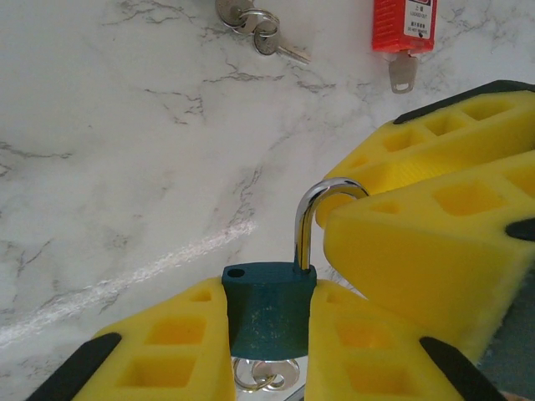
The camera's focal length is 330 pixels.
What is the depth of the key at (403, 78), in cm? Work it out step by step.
Physical size ≈ 2.6 cm
Opposite edges: (403, 52), (403, 93)
Size in pixels = 93 - 52 = 41 px
Distance from the camera = focal length * physical size / size in pixels = 330 * 2.6 / 41 = 20.9 cm
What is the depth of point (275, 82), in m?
0.179
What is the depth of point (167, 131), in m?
0.153
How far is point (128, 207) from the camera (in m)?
0.151
